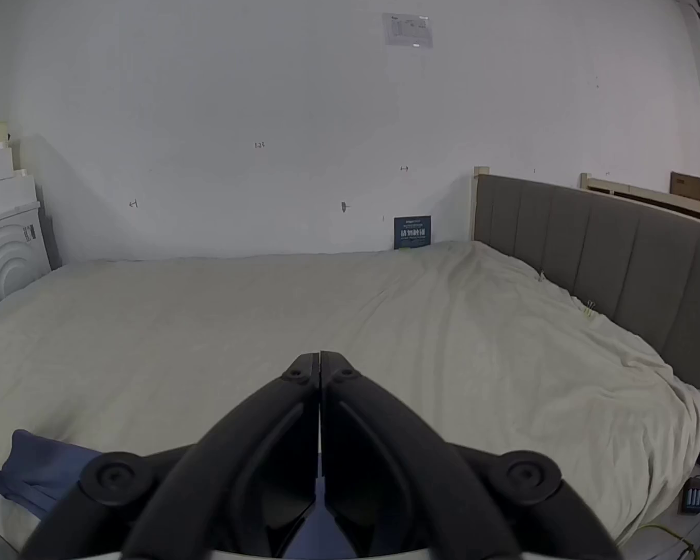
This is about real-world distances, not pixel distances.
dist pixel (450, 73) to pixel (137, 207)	1573 mm.
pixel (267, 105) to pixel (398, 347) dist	1040 mm.
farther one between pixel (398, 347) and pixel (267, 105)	Pixel (267, 105).
